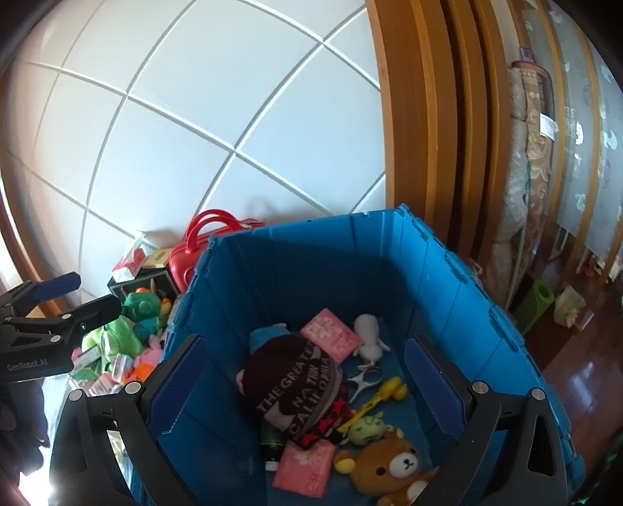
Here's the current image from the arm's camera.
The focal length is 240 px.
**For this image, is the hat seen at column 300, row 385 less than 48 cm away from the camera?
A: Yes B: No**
A: Yes

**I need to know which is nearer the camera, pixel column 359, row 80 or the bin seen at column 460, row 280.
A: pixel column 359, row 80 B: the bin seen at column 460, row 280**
B: the bin seen at column 460, row 280

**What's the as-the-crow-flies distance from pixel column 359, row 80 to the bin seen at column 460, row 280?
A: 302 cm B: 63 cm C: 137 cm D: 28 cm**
B: 63 cm

